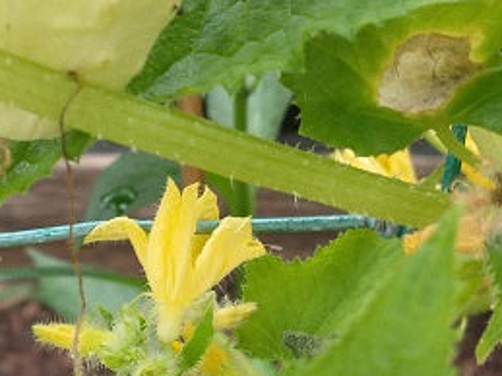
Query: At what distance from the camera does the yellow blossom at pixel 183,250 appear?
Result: 14.5 inches.
